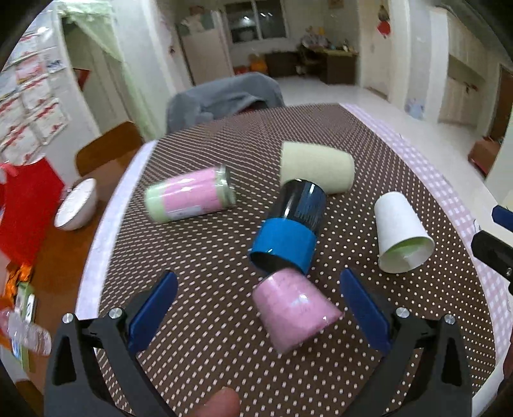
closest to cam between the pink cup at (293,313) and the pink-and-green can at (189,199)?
The pink cup is nearer the lens.
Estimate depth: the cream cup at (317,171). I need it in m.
0.25 metres, roughly.
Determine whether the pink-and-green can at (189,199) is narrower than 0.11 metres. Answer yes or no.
yes
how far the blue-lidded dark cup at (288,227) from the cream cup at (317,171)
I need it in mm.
It's about 104 millimetres.
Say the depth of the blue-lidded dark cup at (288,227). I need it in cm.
I'd estimate 19 centimetres.
